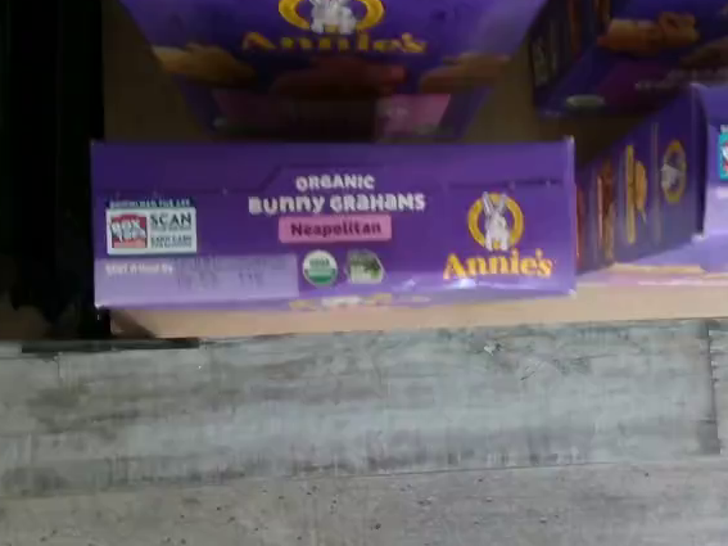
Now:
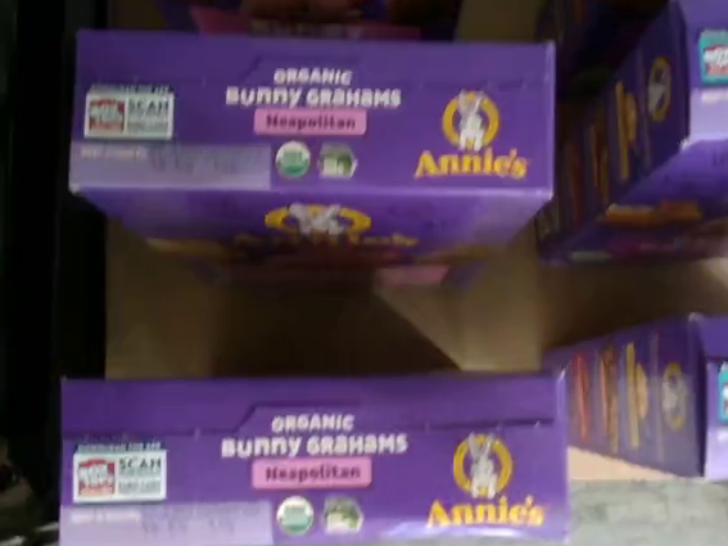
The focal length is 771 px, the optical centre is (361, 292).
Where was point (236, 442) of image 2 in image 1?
[262, 200]
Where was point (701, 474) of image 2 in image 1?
[700, 231]
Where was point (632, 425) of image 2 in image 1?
[629, 222]
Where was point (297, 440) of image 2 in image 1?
[320, 198]
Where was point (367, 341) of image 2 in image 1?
hidden
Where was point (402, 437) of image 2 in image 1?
[420, 196]
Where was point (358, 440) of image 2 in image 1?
[379, 198]
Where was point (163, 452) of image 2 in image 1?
[193, 209]
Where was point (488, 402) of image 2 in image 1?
[502, 164]
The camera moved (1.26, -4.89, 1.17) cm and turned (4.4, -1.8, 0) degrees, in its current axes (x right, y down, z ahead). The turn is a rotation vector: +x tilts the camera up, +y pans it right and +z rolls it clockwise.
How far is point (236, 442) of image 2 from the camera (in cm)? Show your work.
Match in image 1: (262, 200)
Lens distortion: small
Corrected for the turn = (262, 200) rotated by (-4.4, 1.8, 0) degrees = (287, 260)
Parallax in y = 260 - 442 = -182 px
Pixels from centre = 260 - 292 = -32 px
Depth = (focal length * move down - pixels from centre * move ahead) / parallax = (771 * (-4.89) - (-32) * 1.17) / (-182) = (-3770.19 - (-37.44)) / (-182) = -3732.75 / (-182) = 20.5 cm
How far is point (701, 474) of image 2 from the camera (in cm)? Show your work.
Match in image 1: (700, 231)
Lens distortion: small
Corrected for the turn = (700, 231) rotated by (-4.4, 1.8, 0) degrees = (728, 290)
Parallax in y = 290 - 474 = -184 px
Pixels from centre = 290 - 292 = -2 px
Depth = (focal length * move down - pixels from centre * move ahead) / parallax = (771 * (-4.89) - (-2) * 1.17) / (-184) = (-3770.19 - (-2.34)) / (-184) = -3767.85 / (-184) = 20.5 cm
